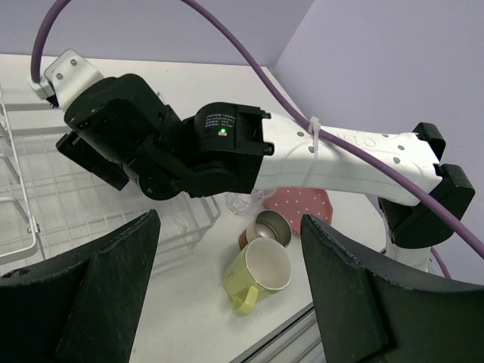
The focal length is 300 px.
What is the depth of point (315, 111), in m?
0.98
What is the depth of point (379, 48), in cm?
79.1
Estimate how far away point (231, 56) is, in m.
0.91
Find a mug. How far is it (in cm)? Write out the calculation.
Pixel: (269, 270)
Edges: (228, 293), (286, 252)
Span in the image = sqrt((286 - 228)^2 + (293 - 252)^2) = 71 px
True span ≈ 11.8 cm
Depth = focal length * true span / span in the image = 300 * 11.8 / 71 = 49.9 cm
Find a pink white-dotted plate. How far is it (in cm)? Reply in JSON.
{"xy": [293, 202], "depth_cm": 69.6}
